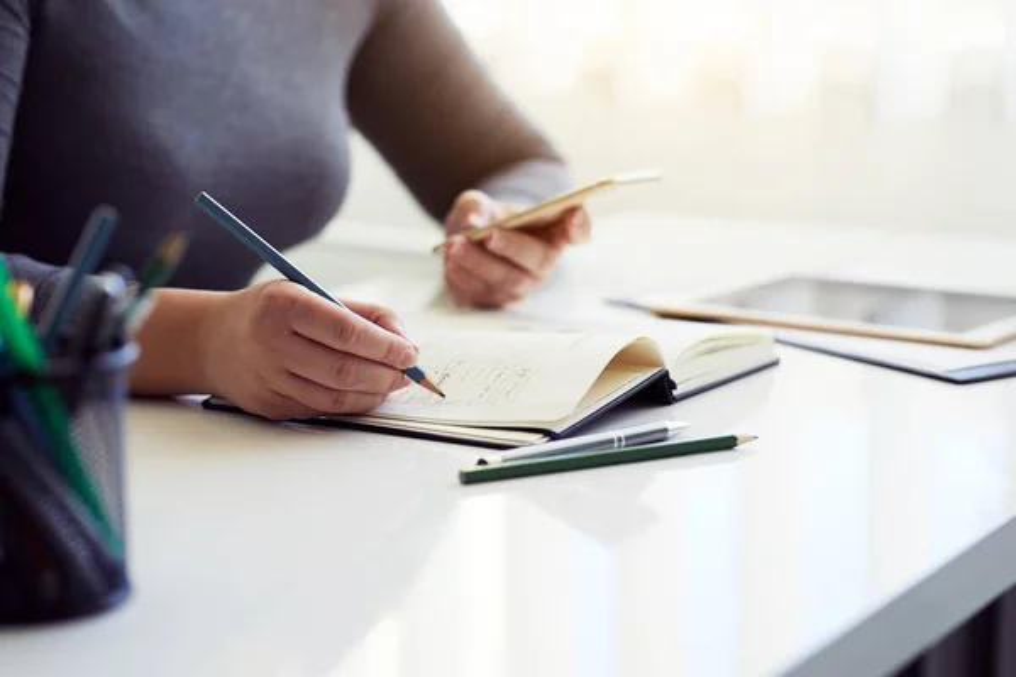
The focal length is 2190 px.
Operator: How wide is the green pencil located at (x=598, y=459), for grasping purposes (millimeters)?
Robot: Somewhere near 8 millimeters.
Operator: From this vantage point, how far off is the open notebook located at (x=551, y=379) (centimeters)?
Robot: It's 128.6 centimeters away.
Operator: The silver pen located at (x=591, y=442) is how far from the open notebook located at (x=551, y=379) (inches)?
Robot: It's about 3.4 inches.
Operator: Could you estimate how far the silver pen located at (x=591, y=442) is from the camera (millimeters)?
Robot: The depth is 1207 millimeters.
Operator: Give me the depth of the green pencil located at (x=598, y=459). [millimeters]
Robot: 1190 millimeters or so.
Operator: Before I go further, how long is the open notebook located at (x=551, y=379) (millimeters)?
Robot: About 342 millimeters.
